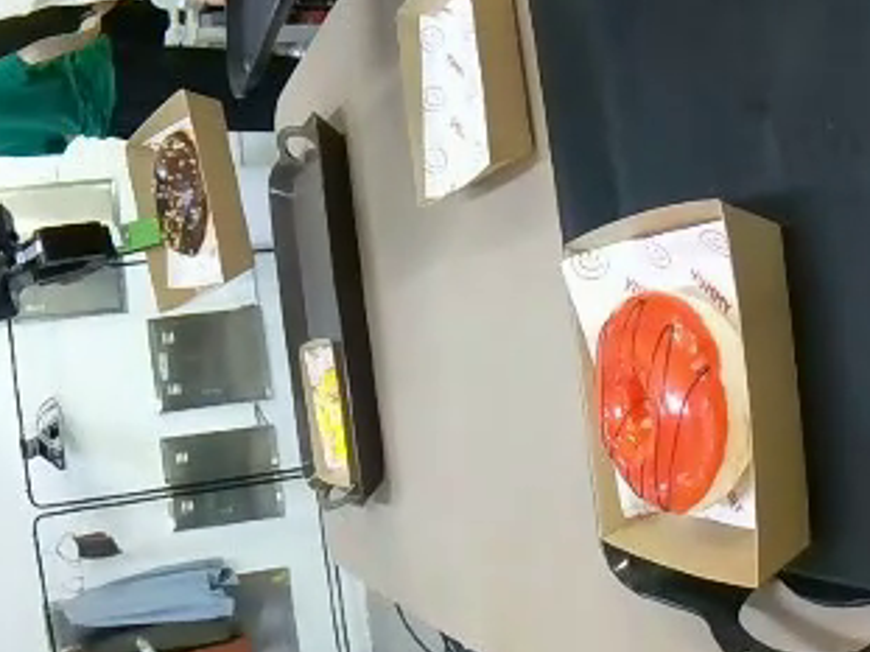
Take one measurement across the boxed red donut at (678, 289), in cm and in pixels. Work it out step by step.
True size ≈ 14.7 cm
Edge pixels: (665, 208), (711, 577)
Size in pixels = √((711 − 665)² + (577 − 208)²) = 372 px
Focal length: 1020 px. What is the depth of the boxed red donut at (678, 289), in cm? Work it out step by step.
Distance from the camera = focal length × true size ÷ size in pixels = 1020 × 14.7 ÷ 372 = 40.3 cm
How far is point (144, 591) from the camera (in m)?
4.366
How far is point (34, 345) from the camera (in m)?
4.299
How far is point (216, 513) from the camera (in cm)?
455.3
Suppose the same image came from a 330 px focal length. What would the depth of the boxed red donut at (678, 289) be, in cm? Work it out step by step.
Distance from the camera = focal length × true size ÷ size in pixels = 330 × 14.7 ÷ 372 = 13.0 cm
